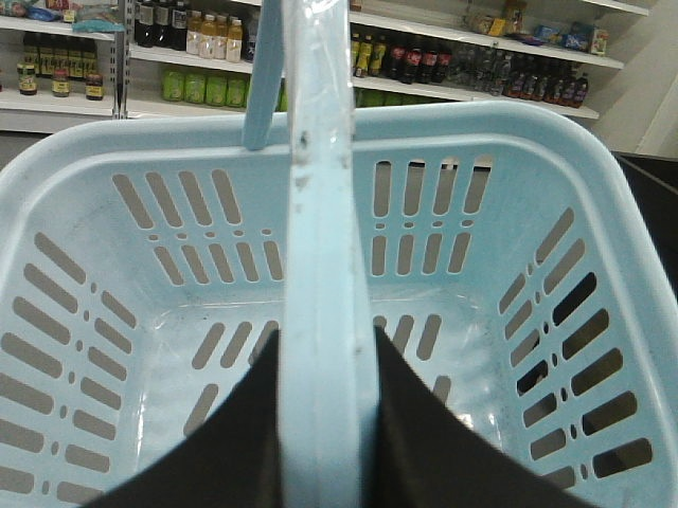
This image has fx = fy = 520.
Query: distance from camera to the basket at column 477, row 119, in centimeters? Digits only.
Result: 24.2
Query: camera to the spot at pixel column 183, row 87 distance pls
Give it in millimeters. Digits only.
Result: 2559
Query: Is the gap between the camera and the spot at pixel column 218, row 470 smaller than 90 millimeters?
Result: Yes
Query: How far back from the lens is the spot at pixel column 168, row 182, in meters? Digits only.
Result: 0.267
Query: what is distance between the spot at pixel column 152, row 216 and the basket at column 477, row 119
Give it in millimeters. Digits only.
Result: 174
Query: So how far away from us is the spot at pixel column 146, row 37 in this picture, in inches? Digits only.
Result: 93.3
